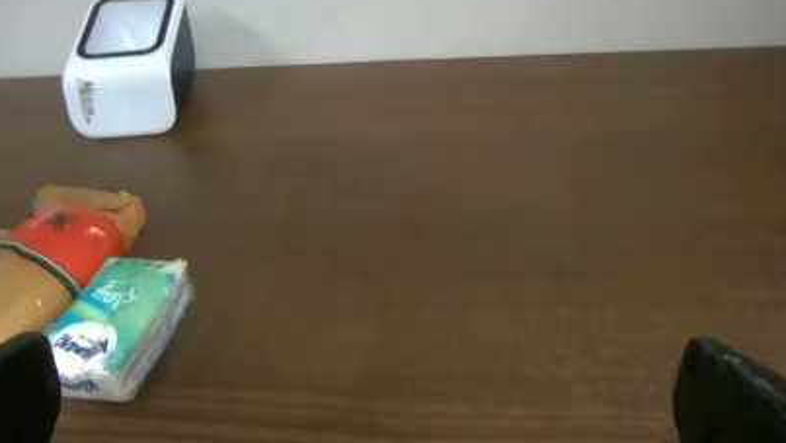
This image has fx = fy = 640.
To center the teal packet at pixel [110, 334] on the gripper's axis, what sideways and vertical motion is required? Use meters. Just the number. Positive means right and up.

(-0.121, -0.139)

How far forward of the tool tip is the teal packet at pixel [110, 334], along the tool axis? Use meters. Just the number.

0.161

